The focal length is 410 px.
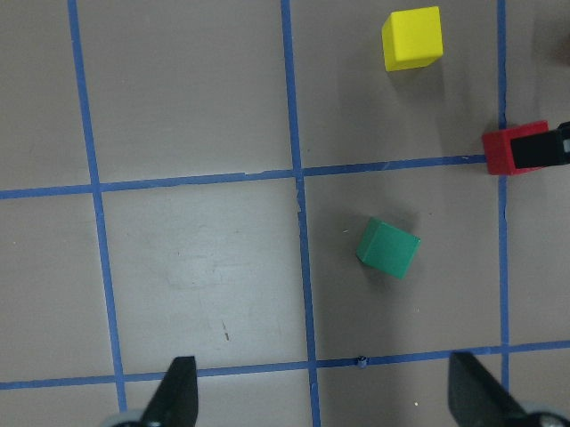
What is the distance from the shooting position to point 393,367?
51.5 centimetres

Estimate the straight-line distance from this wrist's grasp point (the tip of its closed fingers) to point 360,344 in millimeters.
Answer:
374

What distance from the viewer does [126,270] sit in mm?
498

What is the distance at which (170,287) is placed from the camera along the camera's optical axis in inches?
19.70

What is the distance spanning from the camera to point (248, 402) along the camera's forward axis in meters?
0.52

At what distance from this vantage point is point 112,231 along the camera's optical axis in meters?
0.49

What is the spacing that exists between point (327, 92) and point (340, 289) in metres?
0.24

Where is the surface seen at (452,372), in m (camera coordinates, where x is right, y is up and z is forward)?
(0.056, -0.055, 0.141)

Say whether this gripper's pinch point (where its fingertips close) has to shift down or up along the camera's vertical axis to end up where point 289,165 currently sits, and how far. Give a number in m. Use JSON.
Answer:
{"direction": "up", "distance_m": 0.115}

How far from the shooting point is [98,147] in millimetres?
483

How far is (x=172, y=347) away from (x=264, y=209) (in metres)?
0.21

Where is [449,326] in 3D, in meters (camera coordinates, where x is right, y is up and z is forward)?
(0.199, -0.142, 0.511)

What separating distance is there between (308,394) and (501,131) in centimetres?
38.3

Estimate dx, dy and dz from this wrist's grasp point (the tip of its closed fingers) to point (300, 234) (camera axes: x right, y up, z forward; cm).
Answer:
(0.2, 3.2, 33.6)

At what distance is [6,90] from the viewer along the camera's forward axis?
0.47 meters

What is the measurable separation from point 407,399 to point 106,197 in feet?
1.47

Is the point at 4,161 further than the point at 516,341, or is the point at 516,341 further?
the point at 516,341

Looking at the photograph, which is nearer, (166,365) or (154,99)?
(154,99)

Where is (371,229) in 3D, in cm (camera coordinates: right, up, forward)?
(9.4, -1.9, 46.5)

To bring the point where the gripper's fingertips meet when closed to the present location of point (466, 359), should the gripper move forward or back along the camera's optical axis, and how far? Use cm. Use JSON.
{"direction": "back", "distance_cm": 2.4}

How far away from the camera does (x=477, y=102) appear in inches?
19.06

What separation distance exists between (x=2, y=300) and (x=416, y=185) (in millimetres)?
521

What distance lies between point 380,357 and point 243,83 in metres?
0.37

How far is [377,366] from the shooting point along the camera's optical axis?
0.51 metres
